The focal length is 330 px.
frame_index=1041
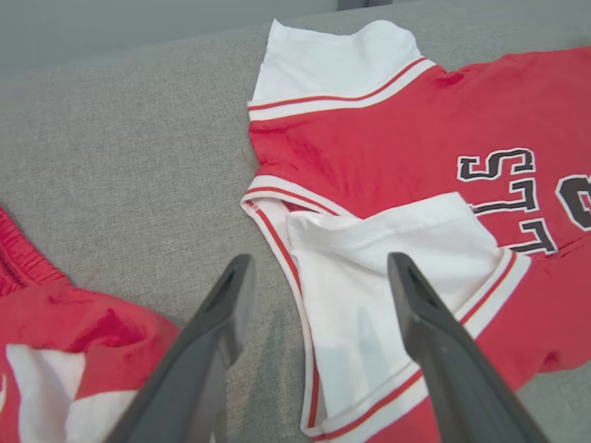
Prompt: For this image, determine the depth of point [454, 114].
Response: 9.5 in

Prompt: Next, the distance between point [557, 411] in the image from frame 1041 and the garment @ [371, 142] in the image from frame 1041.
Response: 8.0 in

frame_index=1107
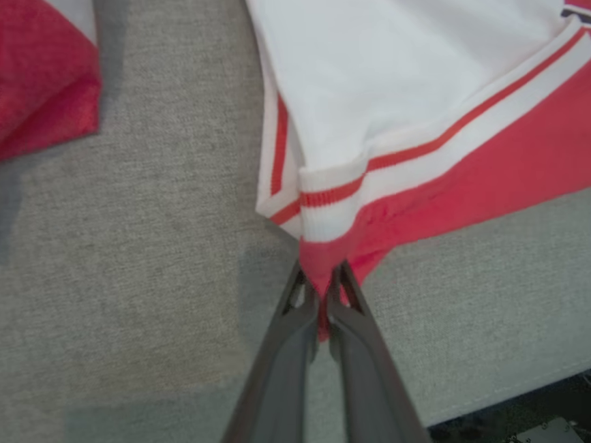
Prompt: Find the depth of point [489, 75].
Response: 5.6 in

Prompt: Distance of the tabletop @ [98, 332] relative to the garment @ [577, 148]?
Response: 9.0 in

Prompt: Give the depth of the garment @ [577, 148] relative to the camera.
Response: 6.0 in

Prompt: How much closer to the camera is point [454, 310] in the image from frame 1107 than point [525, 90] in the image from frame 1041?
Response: 4.0 in

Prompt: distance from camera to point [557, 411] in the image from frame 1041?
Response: 6.7 in

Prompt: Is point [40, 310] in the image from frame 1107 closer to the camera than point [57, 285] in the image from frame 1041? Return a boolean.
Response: true

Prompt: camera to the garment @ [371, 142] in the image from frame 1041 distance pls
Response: 9.1 in

